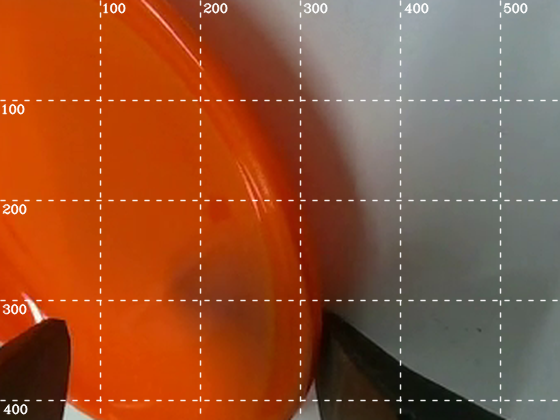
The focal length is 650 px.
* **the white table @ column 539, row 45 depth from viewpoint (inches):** 3.9
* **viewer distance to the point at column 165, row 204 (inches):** 5.8
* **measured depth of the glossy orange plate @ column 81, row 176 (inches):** 6.2
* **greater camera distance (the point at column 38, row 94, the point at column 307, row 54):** point at column 38, row 94
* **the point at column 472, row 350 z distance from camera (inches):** 5.2
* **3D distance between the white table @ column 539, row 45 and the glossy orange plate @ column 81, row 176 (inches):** 4.2
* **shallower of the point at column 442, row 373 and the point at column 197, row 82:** point at column 197, row 82
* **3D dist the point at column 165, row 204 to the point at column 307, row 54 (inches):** 1.9
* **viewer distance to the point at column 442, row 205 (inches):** 4.7
